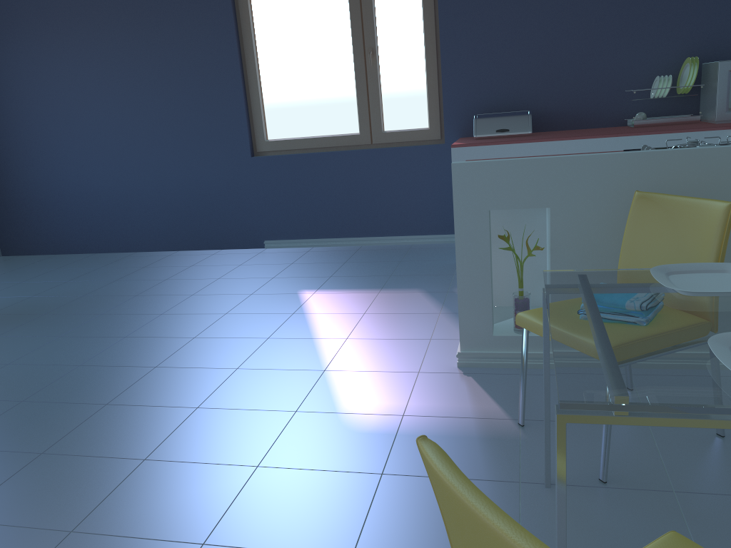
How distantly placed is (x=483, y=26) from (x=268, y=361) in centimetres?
276

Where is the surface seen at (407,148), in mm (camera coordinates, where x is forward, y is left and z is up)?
(4523, -303, 895)

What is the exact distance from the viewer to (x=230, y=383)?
254cm

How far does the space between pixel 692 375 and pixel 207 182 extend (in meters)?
4.43

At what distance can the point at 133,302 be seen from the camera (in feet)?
12.5

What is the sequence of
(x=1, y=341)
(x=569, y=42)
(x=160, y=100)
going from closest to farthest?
1. (x=1, y=341)
2. (x=569, y=42)
3. (x=160, y=100)

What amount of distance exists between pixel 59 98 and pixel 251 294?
2659 mm

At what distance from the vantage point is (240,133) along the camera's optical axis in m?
4.78

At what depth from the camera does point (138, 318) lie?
348 cm

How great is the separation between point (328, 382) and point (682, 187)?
4.77ft

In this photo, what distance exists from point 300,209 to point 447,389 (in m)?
2.79

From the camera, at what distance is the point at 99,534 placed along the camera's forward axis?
5.48 ft

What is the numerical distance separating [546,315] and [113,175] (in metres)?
4.43

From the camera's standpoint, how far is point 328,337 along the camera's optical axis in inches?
116

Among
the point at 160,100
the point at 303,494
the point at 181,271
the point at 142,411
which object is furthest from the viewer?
the point at 160,100

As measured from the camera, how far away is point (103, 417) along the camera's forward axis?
7.66ft

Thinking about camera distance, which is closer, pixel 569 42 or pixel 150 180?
pixel 569 42

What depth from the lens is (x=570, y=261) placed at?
2307mm

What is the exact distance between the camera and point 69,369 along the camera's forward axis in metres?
2.84

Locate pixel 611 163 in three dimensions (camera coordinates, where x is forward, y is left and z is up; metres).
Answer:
(2.18, -0.85, 0.38)

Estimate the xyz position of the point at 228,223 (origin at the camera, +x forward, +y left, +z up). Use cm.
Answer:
(501, 108, 40)

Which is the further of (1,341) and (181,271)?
(181,271)

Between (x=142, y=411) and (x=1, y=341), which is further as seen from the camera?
(x=1, y=341)
